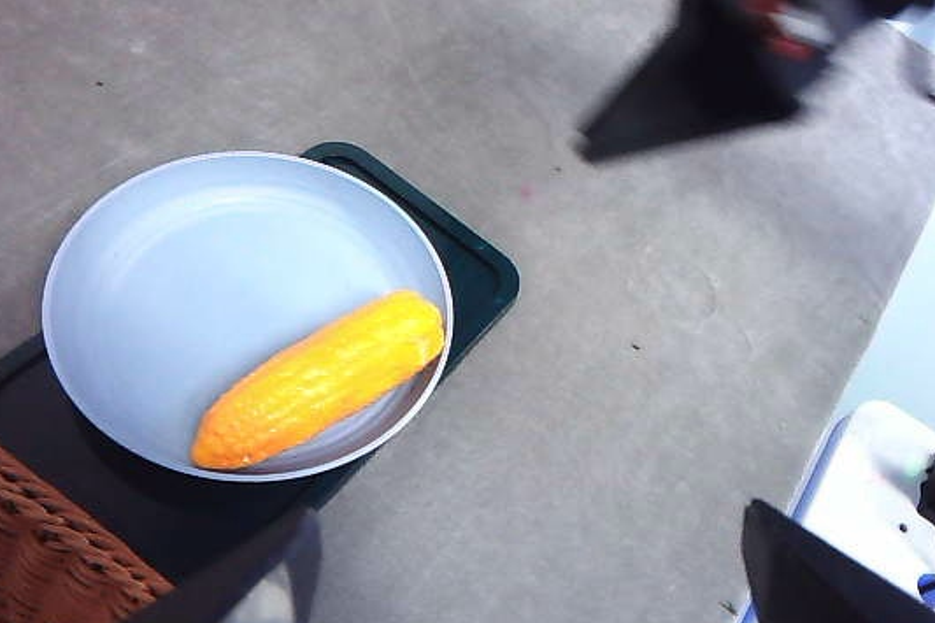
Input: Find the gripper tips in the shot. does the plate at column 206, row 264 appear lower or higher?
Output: higher
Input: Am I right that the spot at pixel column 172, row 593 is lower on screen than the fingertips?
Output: yes
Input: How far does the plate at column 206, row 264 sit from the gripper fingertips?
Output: roughly 38.7 centimeters
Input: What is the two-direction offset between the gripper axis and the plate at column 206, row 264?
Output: left: 18.8 centimeters, then down: 5.0 centimeters
